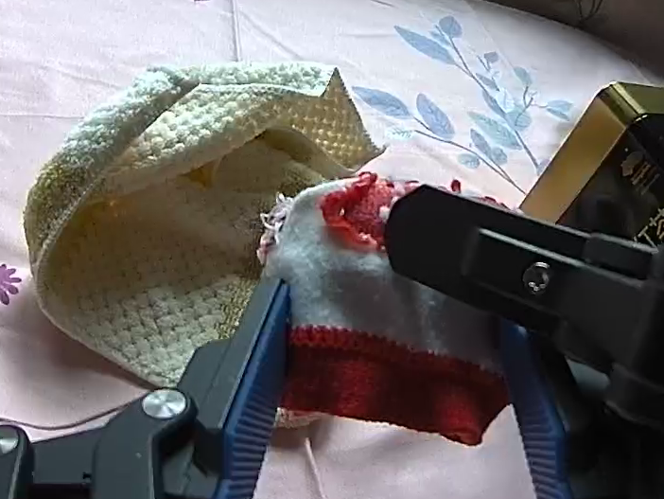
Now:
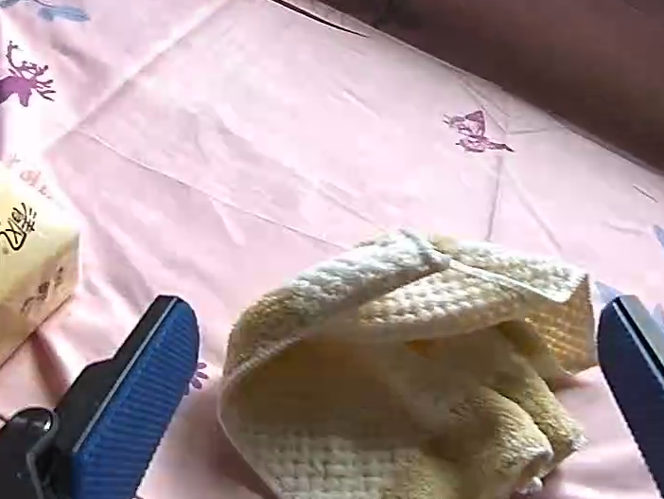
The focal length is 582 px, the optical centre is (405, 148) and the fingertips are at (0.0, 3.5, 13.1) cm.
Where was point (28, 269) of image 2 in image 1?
out of view
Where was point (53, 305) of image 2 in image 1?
out of view
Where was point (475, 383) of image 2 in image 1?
[263, 198]
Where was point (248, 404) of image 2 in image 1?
[64, 288]
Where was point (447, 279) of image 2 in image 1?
[204, 102]
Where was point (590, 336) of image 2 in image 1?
[359, 130]
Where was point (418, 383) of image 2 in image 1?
[209, 211]
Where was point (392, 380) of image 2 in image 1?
[184, 217]
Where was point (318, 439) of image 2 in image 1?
[140, 298]
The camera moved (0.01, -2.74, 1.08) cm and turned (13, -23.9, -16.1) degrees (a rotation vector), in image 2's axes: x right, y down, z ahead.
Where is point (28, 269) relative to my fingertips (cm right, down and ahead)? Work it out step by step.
In image 1: out of view, so can't triangulate
Depth ~ 17.4 cm
Right of the camera ~ -13.5 cm
Down from the camera ~ 4.3 cm
Offset = (right, down, depth) - fingertips = (-13.5, 4.3, 17.4) - (0.0, 3.5, 13.1) = (-13.5, 0.8, 4.3) cm
Would closing now pinch that exact spot? no
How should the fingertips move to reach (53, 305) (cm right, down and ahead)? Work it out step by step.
In image 1: out of view, so can't triangulate
Depth ~ 20.4 cm
Right of the camera ~ -14.7 cm
Down from the camera ~ 6.5 cm
Offset = (right, down, depth) - fingertips = (-14.7, 6.5, 20.4) - (0.0, 3.5, 13.1) = (-14.7, 3.0, 7.3) cm
Would closing now pinch that exact spot? no
